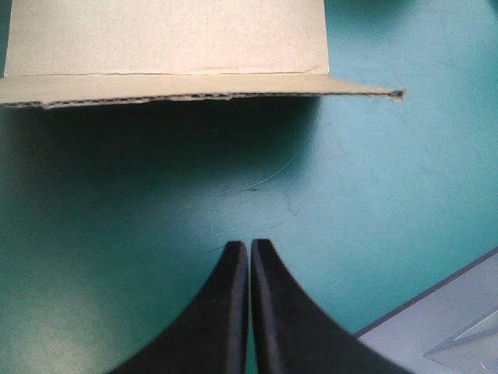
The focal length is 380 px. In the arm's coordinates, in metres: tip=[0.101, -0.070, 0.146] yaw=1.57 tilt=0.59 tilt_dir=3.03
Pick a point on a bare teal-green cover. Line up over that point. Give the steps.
Bare teal-green cover: at (117, 234)
Spot straight below the gripper: (238, 264)
Offset right in the image ≈ -0.060 m
Offset up in the image ≈ 0.016 m
Image right, in the arm's axes = (cos(yaw), sin(yaw)) = (cos(1.57), sin(1.57)) = (0.001, 1.000)
Image up, in the arm's axes = (-sin(yaw), cos(yaw)) = (-1.000, 0.001)
Move = offset right · image right + offset up · image up = -0.060 · (0.001, 1.000) + 0.016 · (-1.000, 0.001) = (-0.016, -0.060) m
New position = tip + move = (0.101, -0.070) + (-0.016, -0.060) = (0.085, -0.130) m
Distance to move = √((-0.016)² + (-0.060)²) = 0.062 m
Already lined up (within 0.02 m)? 0.062 ≥ 0.02, so no
